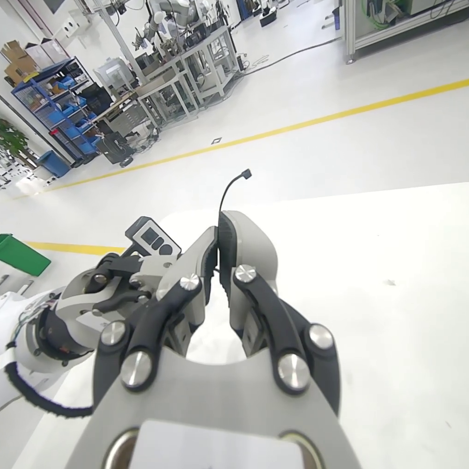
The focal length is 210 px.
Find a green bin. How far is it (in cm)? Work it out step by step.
Location: (6, 249)
Opposite edges: (11, 265), (21, 242)
Size in pixels = sqrt((21 - 11)^2 + (265 - 242)^2) = 25 px
Real size: about 24.5 cm
Depth = focal length * real size / size in pixels = 210 * 24.5 / 25 = 205.8 cm
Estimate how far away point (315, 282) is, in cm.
31.7
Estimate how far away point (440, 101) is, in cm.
140.7
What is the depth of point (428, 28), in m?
2.08
